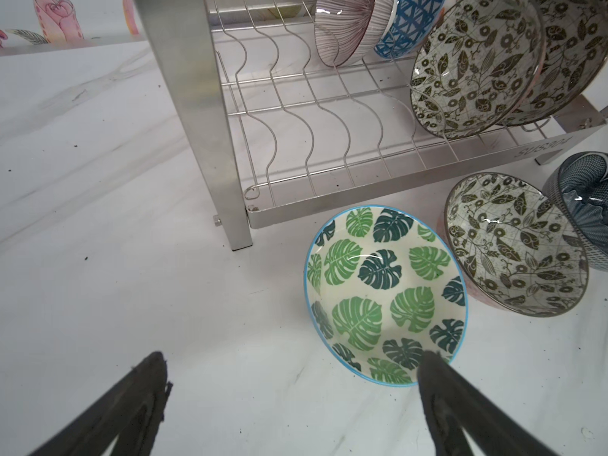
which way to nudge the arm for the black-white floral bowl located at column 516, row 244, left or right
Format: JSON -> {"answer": "right"}
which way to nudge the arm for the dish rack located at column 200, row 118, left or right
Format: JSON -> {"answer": "left"}
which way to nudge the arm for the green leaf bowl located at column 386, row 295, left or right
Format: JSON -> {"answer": "right"}
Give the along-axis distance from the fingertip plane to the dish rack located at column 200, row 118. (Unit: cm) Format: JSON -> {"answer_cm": 5.6}
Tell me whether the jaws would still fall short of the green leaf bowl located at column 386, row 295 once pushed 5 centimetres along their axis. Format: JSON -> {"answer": true}
